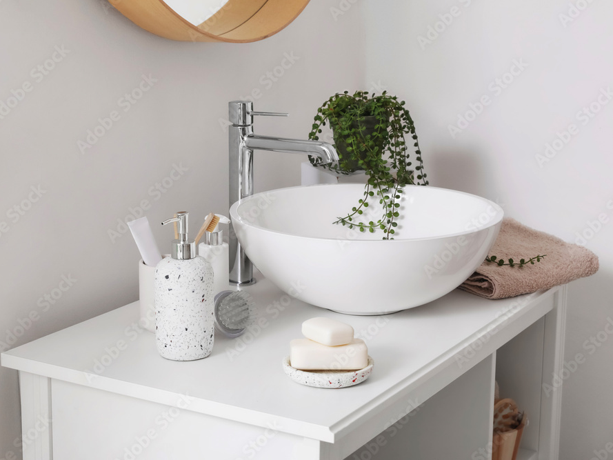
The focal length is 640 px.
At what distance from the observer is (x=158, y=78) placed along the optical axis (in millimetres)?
1084

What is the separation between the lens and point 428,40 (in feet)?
5.35

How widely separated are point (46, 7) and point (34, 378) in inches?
19.8

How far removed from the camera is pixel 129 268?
1.08 m

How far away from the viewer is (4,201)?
2.81 feet

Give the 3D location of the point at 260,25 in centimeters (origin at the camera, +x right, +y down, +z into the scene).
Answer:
(-8, -38, 118)

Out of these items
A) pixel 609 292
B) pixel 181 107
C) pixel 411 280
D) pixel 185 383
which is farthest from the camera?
pixel 609 292

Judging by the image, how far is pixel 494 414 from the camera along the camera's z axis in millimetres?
1272

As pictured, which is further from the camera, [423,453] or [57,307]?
[423,453]

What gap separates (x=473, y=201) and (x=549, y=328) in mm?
312

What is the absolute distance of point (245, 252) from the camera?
3.54 feet

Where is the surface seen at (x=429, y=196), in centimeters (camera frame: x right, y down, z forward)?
(23, -6, 120)

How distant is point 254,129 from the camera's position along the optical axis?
1.35 m

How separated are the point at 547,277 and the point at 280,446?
0.62 metres

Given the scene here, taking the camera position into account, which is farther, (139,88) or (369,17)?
(369,17)

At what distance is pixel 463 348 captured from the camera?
0.87 metres

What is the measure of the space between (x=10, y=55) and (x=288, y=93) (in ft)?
2.25

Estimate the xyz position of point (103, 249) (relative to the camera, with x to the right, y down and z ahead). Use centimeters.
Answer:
(-32, 3, 102)

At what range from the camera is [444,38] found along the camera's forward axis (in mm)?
1604

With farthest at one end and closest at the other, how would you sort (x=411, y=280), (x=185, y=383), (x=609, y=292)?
(x=609, y=292), (x=411, y=280), (x=185, y=383)

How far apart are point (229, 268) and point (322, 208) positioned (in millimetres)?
210

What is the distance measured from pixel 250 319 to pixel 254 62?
0.61 meters

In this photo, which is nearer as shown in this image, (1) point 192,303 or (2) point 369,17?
(1) point 192,303
